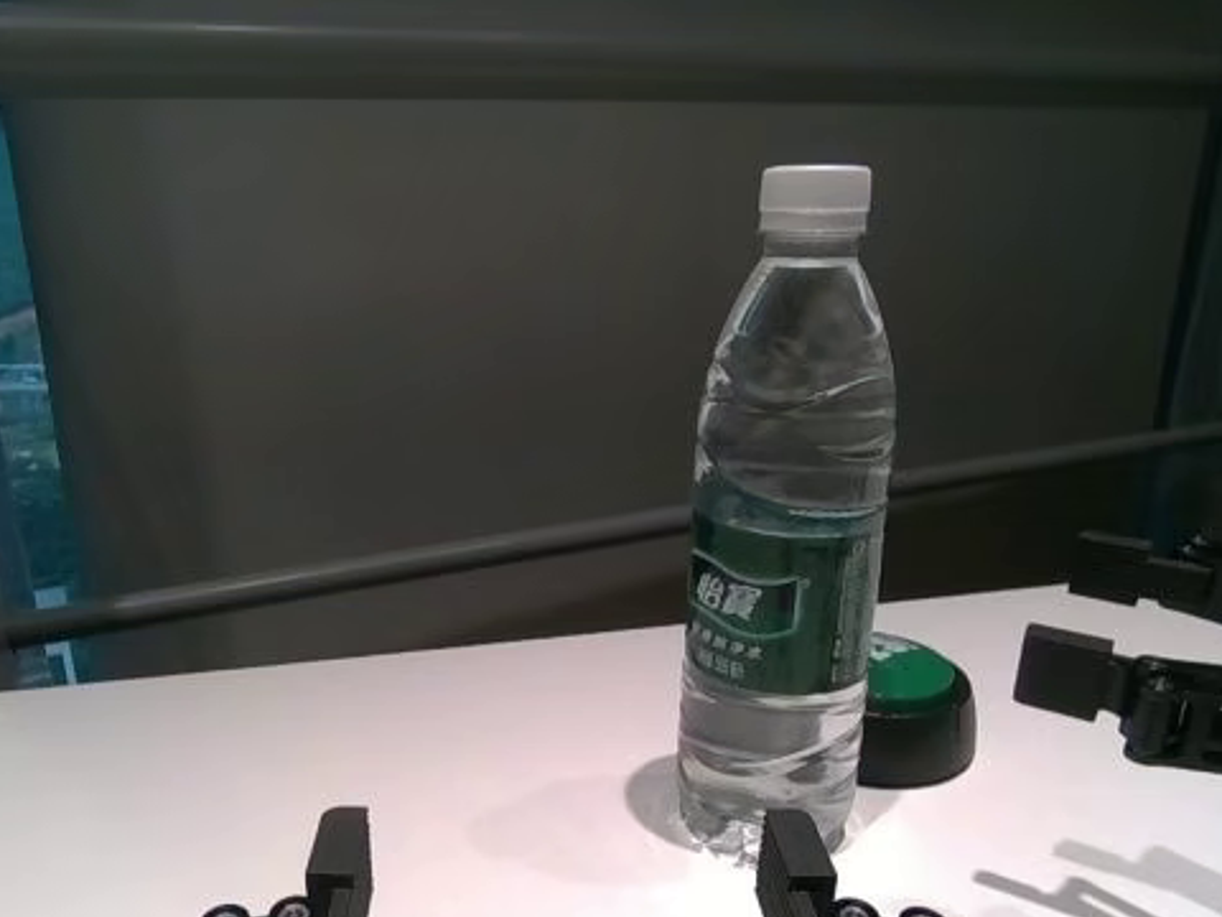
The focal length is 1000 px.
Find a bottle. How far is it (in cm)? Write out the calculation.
Pixel: (795, 426)
Opposite edges: (692, 506), (880, 517)
Size in the image = sqrt((880 - 692)^2 + (517 - 506)^2) = 188 px
Physical size ≈ 5.5 cm
Distance from the camera = focal length * physical size / size in the image = 1000 * 5.5 / 188 = 29.3 cm
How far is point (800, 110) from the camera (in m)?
0.94
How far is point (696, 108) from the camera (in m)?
0.91
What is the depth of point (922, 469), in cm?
105.6
